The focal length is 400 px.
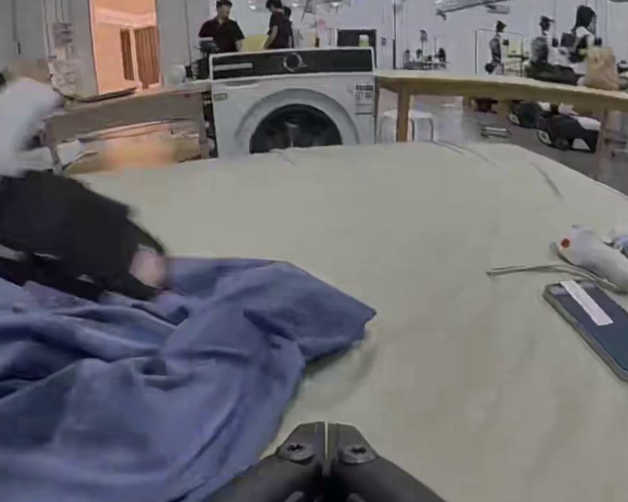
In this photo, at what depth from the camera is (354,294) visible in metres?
0.403

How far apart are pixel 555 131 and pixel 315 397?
13.807 feet

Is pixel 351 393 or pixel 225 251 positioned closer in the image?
pixel 351 393

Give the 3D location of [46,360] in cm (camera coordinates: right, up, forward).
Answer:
(-21.1, -8.6, 26.3)

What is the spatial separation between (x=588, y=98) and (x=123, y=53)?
722.4cm

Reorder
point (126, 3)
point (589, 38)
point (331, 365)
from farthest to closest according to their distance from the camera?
1. point (126, 3)
2. point (589, 38)
3. point (331, 365)

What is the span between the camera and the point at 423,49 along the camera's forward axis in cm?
691.4

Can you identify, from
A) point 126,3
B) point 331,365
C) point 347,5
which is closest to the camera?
point 331,365

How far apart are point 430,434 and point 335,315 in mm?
117

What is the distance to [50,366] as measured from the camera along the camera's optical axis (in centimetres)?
26.2

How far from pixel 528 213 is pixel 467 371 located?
15.27 inches

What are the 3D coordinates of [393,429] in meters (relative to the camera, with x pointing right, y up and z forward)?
(0.054, -0.122, 0.253)

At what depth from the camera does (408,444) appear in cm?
24.0

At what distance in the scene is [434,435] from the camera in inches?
9.65

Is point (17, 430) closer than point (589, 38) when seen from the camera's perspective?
Yes

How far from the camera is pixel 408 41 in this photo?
22.673 feet

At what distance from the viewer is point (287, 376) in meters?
0.266

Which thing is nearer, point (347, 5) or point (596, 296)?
point (596, 296)

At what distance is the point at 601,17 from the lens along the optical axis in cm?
458.6

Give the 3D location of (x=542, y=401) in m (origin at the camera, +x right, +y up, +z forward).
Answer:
(0.172, -0.114, 0.258)

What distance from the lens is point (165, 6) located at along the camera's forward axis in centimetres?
511.5

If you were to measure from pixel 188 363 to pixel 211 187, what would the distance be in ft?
1.835

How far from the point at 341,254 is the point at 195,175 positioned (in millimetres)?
517
